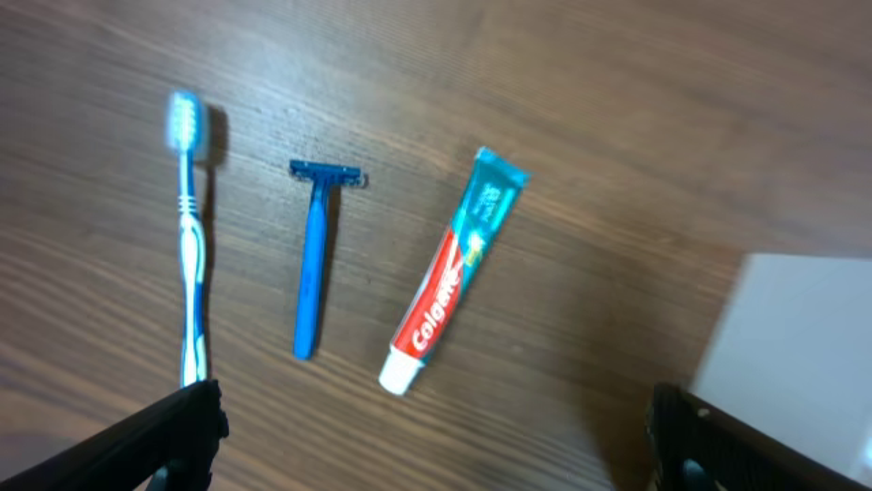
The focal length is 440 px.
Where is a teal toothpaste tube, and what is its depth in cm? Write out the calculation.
Position in the image: (497, 179)
Edge pixels: (390, 392), (505, 161)
Size in pixels = √((505 − 390)² + (392 − 161)²) = 258 px
Real size ≈ 14.5 cm
Depth = focal length × real size / size in pixels = 440 × 14.5 / 258 = 24.7 cm
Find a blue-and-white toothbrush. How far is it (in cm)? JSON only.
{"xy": [185, 115], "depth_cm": 24.1}
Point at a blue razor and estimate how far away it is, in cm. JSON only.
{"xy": [329, 176], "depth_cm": 24.8}
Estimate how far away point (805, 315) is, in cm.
21.5
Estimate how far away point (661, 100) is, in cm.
26.1
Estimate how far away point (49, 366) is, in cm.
26.1
